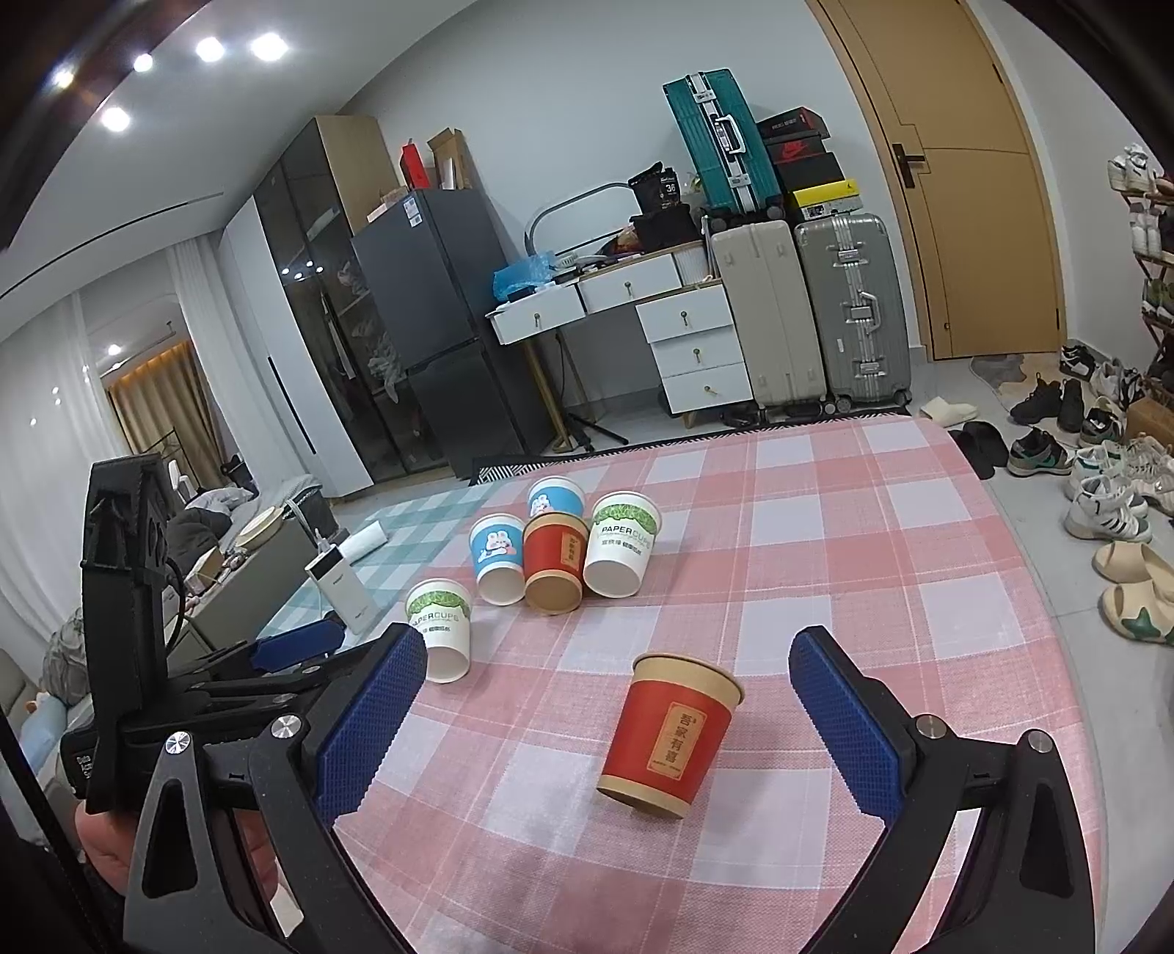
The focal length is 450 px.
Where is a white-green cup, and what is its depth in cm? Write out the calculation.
Position in the image: (625, 521)
Edges: (614, 597), (631, 491)
Size in the image = sqrt((631 - 614)^2 + (597 - 491)^2) = 107 px
Physical size ≈ 10.3 cm
Depth = focal length * physical size / size in the image = 450 * 10.3 / 107 = 43.3 cm
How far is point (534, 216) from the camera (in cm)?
190.4
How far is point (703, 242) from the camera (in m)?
1.469
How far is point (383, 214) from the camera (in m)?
1.590
